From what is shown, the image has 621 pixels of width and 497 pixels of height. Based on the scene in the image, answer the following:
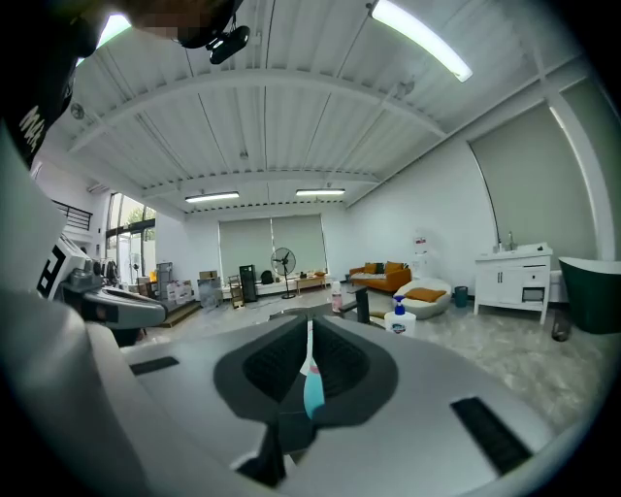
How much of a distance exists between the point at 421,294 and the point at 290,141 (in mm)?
3111

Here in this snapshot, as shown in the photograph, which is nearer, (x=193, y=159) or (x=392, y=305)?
(x=193, y=159)

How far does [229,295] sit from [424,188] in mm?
5574

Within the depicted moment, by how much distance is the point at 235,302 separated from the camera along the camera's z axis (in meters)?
3.371

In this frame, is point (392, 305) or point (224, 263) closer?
point (392, 305)

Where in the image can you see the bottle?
(313, 389)

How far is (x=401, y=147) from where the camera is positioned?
2180 millimetres

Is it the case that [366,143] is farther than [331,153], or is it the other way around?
[331,153]

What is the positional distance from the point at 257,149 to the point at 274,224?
2.787 meters

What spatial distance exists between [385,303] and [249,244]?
4.031 meters

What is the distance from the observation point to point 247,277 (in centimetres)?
380.4

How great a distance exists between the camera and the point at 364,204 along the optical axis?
4210 millimetres

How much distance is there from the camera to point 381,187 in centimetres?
342.8

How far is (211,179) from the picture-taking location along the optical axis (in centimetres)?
241.0

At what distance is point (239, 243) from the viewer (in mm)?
4350

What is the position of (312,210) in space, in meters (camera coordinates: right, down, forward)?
(0.059, -1.217, 4.913)

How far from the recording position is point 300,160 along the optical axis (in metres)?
2.530

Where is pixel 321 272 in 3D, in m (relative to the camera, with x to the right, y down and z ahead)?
(0.339, 0.859, 4.681)
